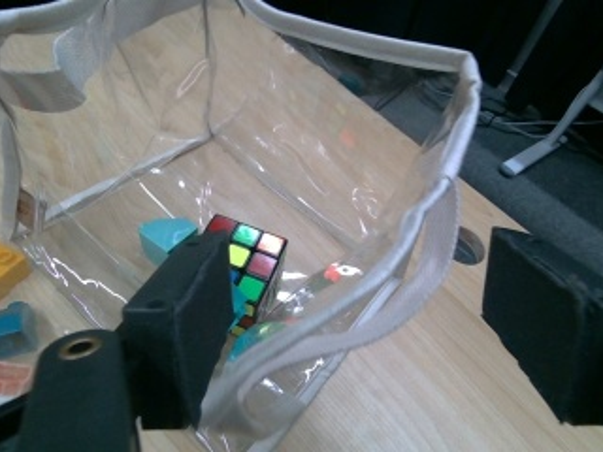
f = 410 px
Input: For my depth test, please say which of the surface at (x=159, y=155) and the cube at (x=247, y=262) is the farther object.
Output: The surface at (x=159, y=155) sits farther back.
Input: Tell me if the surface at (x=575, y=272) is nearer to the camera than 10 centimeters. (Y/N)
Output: Y.
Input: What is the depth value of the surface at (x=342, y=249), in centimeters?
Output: 36.4 centimeters, roughly.
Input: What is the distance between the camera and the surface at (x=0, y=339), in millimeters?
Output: Roughly 247 millimeters.
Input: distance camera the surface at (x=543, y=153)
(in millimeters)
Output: 1633 millimeters or so.
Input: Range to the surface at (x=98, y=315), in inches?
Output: Roughly 11.4 inches from the viewpoint.
